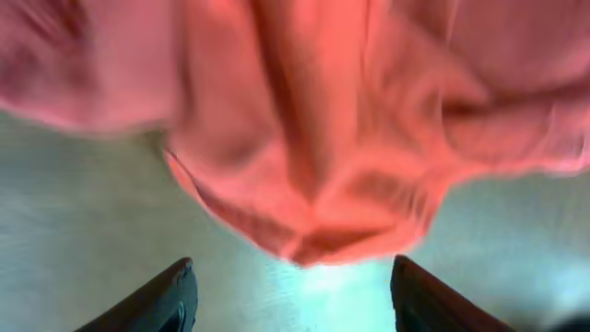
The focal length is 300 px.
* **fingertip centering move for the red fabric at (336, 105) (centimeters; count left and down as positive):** (-2.2, -3.3)
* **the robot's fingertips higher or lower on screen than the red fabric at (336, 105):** lower
